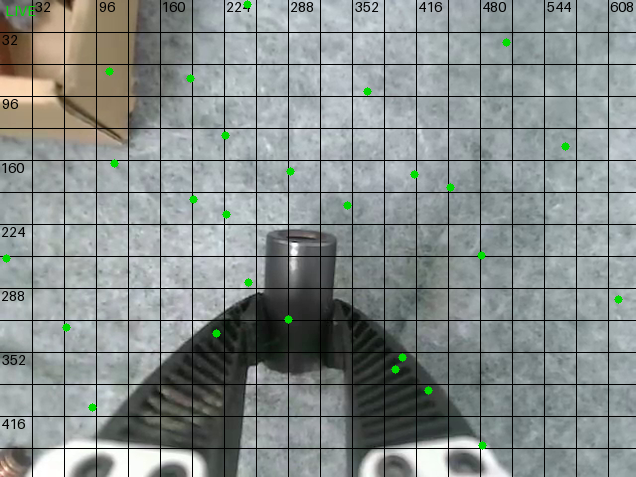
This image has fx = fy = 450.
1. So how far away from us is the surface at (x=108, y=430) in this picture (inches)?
The surface at (x=108, y=430) lies at roughly 2.9 inches from the camera.
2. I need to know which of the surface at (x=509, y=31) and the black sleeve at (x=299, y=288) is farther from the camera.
Out of the surface at (x=509, y=31) and the black sleeve at (x=299, y=288), the one further from the camera is the surface at (x=509, y=31).
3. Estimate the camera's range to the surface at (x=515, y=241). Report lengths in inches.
The photo places the surface at (x=515, y=241) at a depth of 5.6 inches.
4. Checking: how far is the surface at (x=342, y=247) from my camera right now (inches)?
In this image, the depth of the surface at (x=342, y=247) is roughly 5.6 inches.
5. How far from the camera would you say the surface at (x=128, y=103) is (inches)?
The photo places the surface at (x=128, y=103) at a depth of 5.4 inches.
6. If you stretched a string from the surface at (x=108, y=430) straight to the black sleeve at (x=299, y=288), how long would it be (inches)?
distance from the surface at (x=108, y=430) to the black sleeve at (x=299, y=288) is roughly 2.1 inches
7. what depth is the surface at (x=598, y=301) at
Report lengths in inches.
The range from the camera to the surface at (x=598, y=301) is 5.6 inches.
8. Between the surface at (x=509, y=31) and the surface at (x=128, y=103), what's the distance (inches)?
The real-world distance between the surface at (x=509, y=31) and the surface at (x=128, y=103) is approximately 4.8 inches.
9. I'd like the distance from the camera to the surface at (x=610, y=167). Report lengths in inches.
Looking through the camera, the surface at (x=610, y=167) is about 5.7 inches away.
